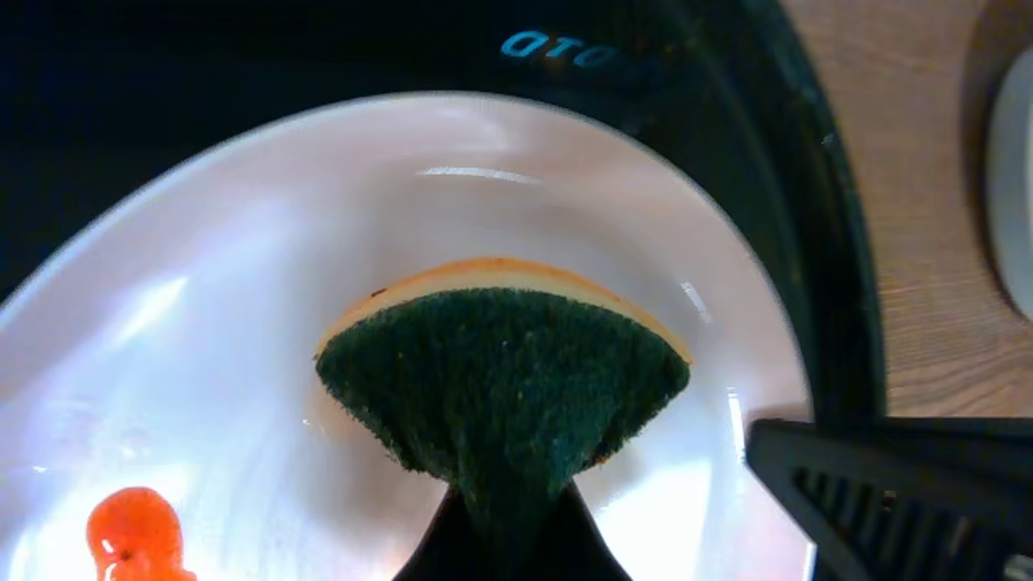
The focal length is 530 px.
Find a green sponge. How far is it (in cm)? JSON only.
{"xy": [504, 381], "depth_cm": 7.7}
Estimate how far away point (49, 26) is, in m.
0.094
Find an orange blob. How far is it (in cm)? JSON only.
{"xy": [134, 535], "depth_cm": 10.0}
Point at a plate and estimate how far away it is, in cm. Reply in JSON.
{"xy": [163, 323], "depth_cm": 10.2}
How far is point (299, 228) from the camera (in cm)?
11.0
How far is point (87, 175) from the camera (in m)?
0.096
